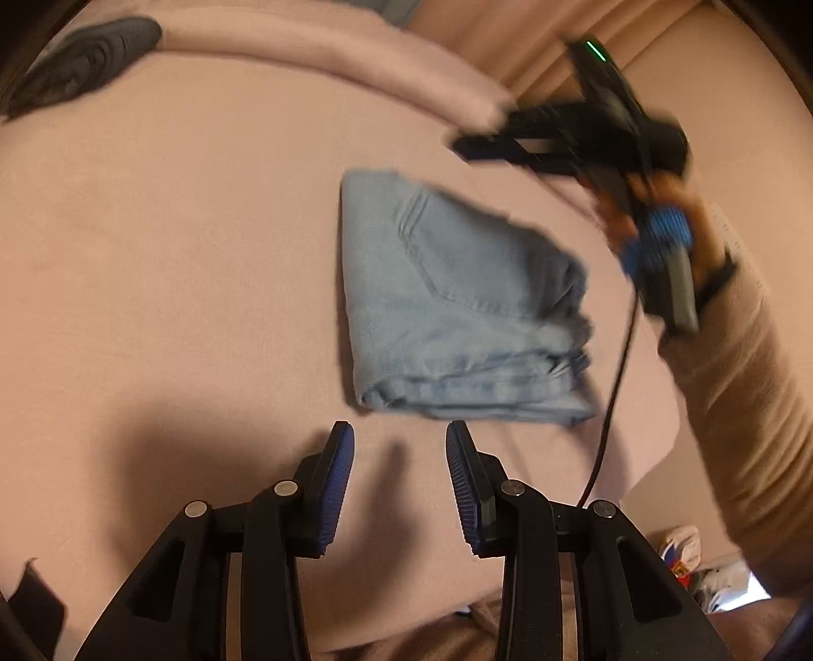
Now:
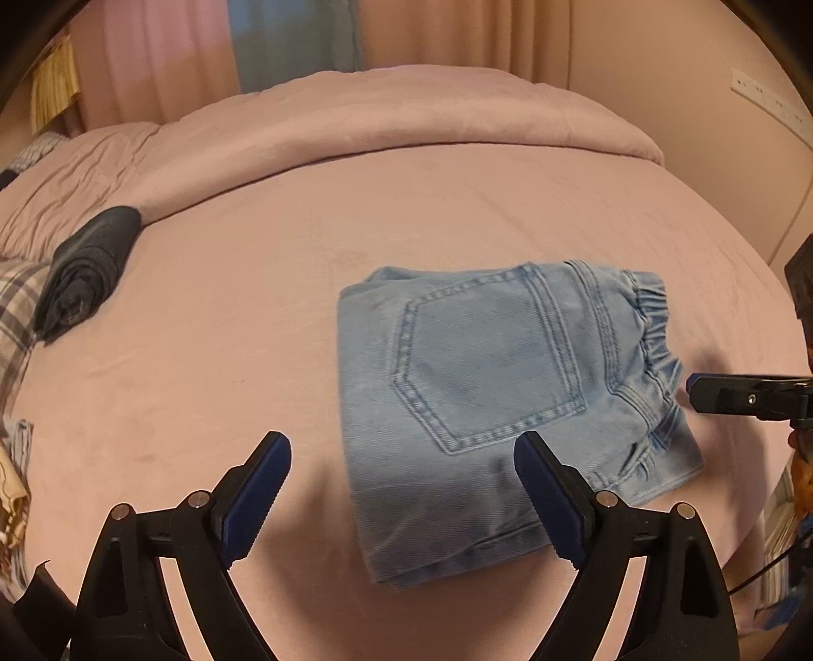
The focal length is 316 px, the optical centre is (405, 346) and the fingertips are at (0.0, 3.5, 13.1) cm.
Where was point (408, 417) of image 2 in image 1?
[409, 260]
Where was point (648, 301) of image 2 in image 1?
[575, 272]
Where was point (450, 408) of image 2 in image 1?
[440, 270]
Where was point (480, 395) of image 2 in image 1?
[463, 271]
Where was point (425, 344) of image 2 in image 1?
[430, 221]
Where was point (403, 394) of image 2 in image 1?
[406, 245]
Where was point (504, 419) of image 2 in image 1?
[477, 294]
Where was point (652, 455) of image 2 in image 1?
[569, 375]
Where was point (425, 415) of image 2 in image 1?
[421, 265]
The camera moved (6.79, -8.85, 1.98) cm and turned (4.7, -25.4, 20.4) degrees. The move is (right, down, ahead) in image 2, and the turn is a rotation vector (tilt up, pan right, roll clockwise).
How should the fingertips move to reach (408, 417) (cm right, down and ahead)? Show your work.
In image 1: (409, 260)
Lens distortion: small
Without the rotation = (409, 260) rotated by (-4.7, 25.4, -20.4) degrees = (525, 259)
Parallax in y = 259 - 417 = -158 px
Pixels from centre = 259 - 346 = -87 px
Depth = (focal length × move down - pixels from centre × move ahead) / parallax = (316 × (-8.85) - (-87) × 1.98) / (-158) = (-2796.6 - (-172.26)) / (-158) = -2624.34 / (-158) = 16.6 cm
Right of the camera = (x - centre x) × depth / focal length = (408 - 405) × 16.6 / 316 = 0.2 cm
Down from the camera = (y - centre y) × depth / focal length = (417 - 346) × 16.6 / 316 = 3.7 cm
Offset = (right, down, depth) - fingertips = (0.2, 3.7, 16.6) - (0.0, 3.5, 13.1) = (0.2, 0.2, 3.5) cm
Between the fingers? no
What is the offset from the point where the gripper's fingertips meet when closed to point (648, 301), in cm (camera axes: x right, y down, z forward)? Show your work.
In image 1: (575, 272)
Lens distortion: too large to triangulate
Estimated depth ≈ 15.2 cm
Right of the camera ≈ 15.1 cm
Down from the camera ≈ -2.8 cm
Offset = (right, down, depth) - fingertips = (15.1, -2.8, 15.2) - (0.0, 3.5, 13.1) = (15.1, -6.3, 2.1) cm
Between the fingers? no
